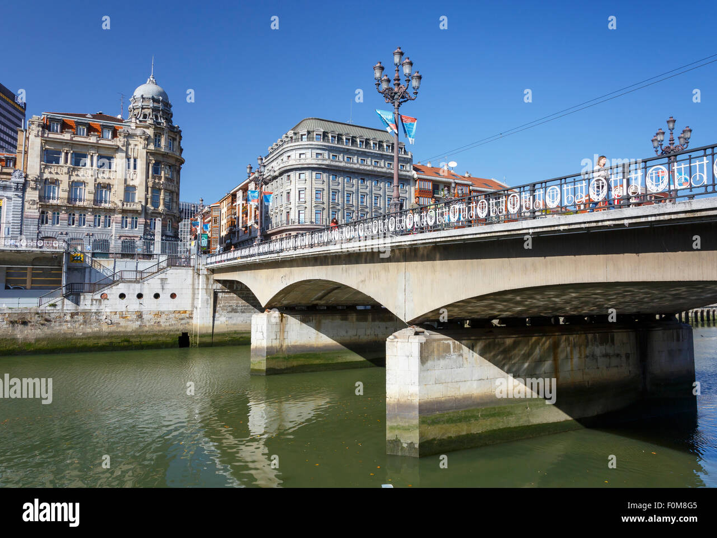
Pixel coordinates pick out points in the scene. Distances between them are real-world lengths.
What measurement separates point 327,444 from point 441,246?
6.99m

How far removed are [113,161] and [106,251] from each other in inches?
512

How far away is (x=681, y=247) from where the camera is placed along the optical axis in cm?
832

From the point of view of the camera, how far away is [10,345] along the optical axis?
1210 inches

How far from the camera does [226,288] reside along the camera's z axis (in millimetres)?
38191

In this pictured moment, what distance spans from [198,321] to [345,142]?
3969 cm

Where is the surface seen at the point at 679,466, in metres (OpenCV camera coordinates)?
(8.45, 5.20, 12.25)

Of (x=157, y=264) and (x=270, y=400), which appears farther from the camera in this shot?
(x=157, y=264)

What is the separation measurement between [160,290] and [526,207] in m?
32.9

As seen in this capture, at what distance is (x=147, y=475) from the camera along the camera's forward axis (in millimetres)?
12127

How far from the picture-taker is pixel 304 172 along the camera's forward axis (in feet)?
211

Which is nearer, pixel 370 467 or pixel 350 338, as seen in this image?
pixel 370 467

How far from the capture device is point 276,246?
2401 centimetres

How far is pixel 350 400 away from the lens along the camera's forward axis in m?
19.9

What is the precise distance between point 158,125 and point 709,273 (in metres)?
59.7

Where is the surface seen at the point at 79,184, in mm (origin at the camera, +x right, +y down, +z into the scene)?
(-30739, -9251, 51315)

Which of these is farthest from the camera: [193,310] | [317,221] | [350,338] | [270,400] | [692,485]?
[317,221]

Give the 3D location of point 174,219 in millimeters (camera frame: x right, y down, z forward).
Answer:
(-23082, -6232, 58354)

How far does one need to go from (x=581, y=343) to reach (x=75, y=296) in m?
32.7

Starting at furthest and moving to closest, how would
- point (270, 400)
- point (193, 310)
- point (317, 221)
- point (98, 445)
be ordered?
point (317, 221) → point (193, 310) → point (270, 400) → point (98, 445)

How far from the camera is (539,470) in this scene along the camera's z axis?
478 inches

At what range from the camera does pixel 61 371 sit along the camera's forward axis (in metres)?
26.0

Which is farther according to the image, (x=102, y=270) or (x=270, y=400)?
(x=102, y=270)
